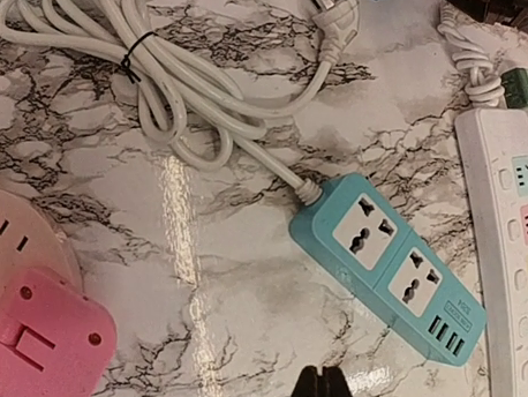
narrower than 100 millimeters, the teal power strip at (351, 230)?
yes
Distance of the teal power strip at (351, 230) from the lens (millimeters)? No need to be exact. Reply in plain English.
Measured from the camera, the teal power strip at (351, 230) is 220 millimeters away.
